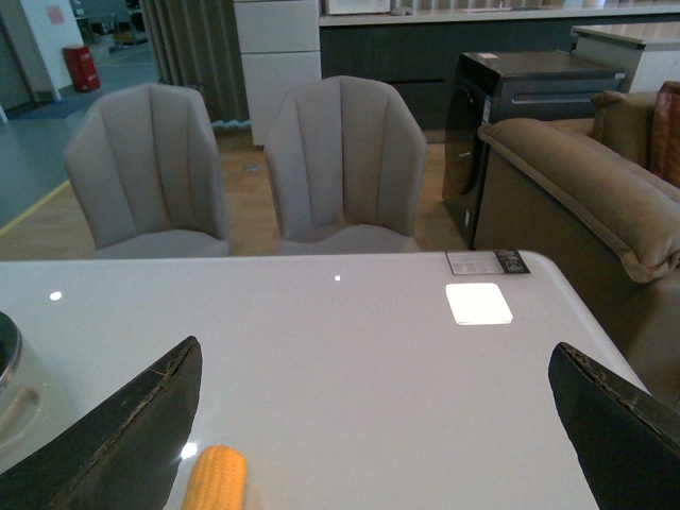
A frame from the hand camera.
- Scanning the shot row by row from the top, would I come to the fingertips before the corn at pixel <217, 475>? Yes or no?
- Yes
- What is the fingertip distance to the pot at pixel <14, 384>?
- Approximately 42.0cm
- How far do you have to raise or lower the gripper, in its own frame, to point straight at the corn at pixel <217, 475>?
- 28.9cm down
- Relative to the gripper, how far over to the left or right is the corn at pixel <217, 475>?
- 12.0cm left
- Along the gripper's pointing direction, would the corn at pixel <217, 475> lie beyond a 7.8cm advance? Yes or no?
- Yes
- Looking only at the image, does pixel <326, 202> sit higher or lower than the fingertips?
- Higher
